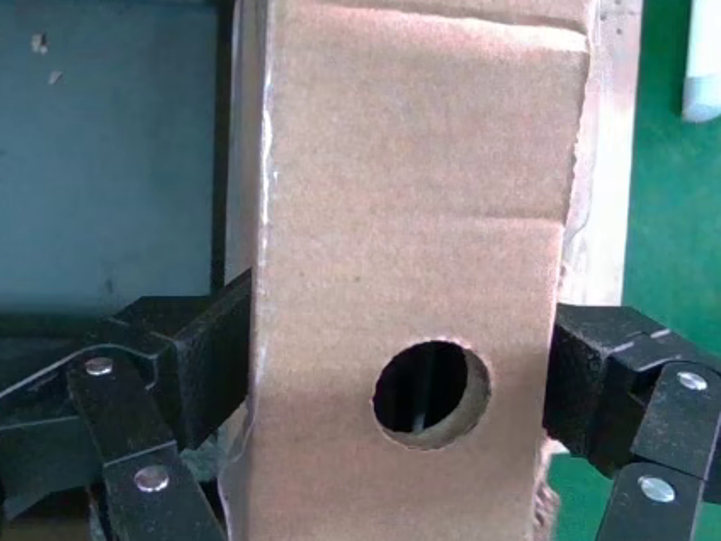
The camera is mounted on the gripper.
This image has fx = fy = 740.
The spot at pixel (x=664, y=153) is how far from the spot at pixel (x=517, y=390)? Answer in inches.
22.2

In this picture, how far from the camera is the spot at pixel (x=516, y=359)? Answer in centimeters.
13.1

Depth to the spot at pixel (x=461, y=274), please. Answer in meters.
0.126

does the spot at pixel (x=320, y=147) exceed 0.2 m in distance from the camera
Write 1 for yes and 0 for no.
0

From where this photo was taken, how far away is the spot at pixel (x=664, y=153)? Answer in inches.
24.9

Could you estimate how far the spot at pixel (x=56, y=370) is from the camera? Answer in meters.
0.110

